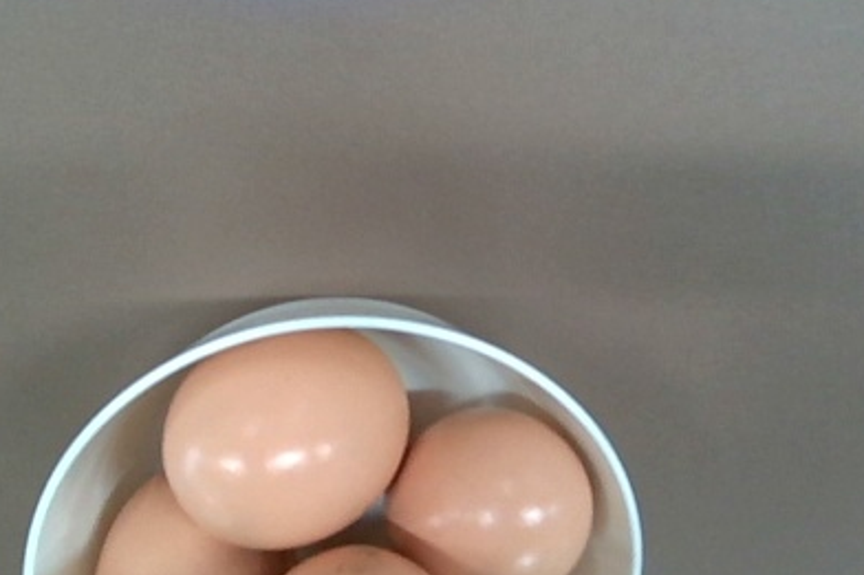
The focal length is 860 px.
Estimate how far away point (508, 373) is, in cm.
17.7
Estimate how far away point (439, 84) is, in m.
0.173
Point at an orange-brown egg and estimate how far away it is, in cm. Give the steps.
Location: (492, 492)
Opposite edges: (418, 438), (570, 572)
Size in pixels = √((570 − 418)² + (572 − 438)²) = 203 px
Real size ≈ 3.9 cm
Distance from the camera = focal length × real size ÷ size in pixels = 860 × 3.9 ÷ 203 = 16.5 cm
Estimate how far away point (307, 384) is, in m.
0.148
